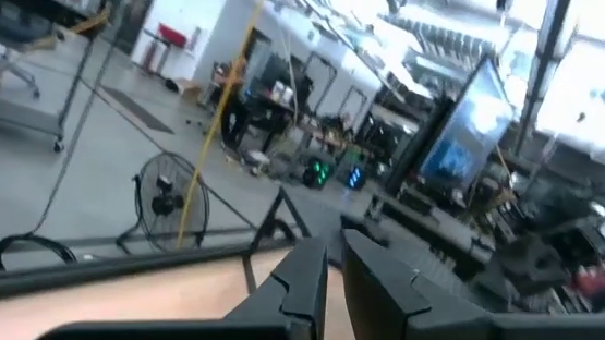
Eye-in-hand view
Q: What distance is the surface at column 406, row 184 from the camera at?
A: 1291 mm
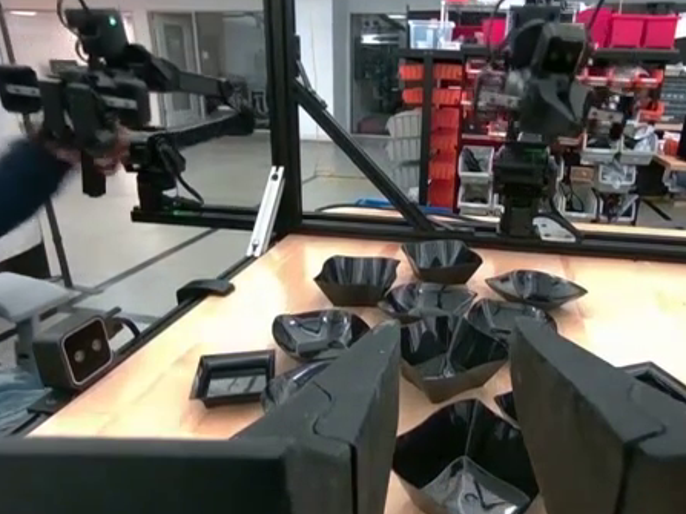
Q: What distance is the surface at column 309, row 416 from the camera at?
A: 65 mm
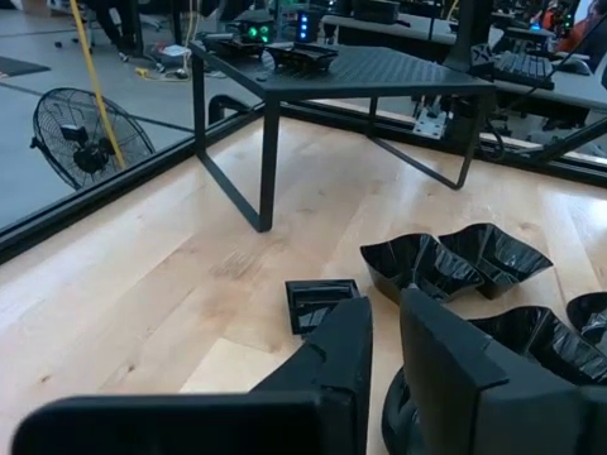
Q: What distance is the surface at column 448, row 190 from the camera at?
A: 596 mm
